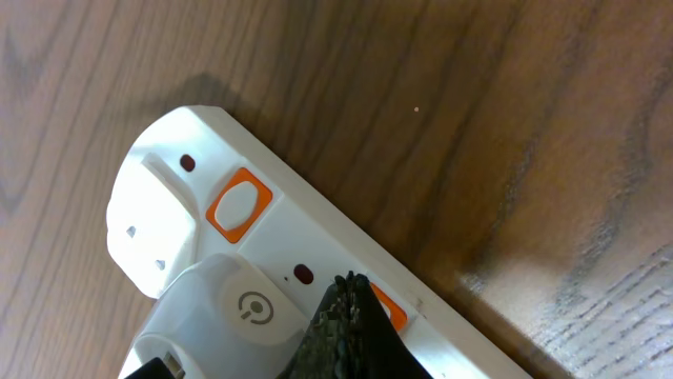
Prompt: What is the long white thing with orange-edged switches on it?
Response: It looks like a power strip with a switch for each outlet.

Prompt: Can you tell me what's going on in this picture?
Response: A white power strip with orange-framed switches and white plugs in it lies on a brown wood-grain surface, with a dark gripper tip reaching in from the bottom edge.

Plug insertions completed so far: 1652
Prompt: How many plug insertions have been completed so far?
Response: So far, 1652 plug insertions have been completed.

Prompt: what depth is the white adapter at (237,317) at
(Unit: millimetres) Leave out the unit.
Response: 79

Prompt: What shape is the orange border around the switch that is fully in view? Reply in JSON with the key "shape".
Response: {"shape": "rectangle"}

